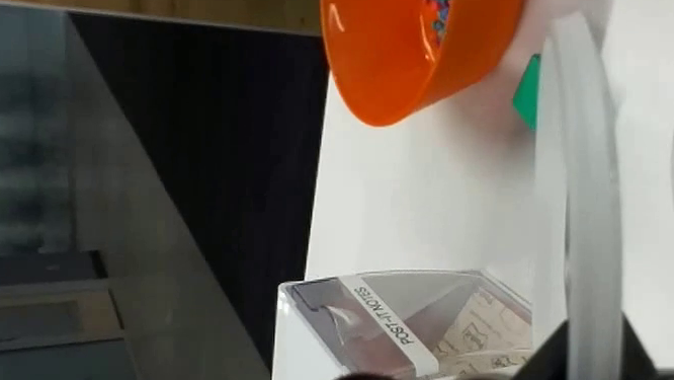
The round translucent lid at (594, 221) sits 0.13 meters from the camera.
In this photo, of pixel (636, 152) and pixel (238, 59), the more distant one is pixel (238, 59).
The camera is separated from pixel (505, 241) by 0.45 meters.
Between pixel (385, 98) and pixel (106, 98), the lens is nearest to pixel (385, 98).
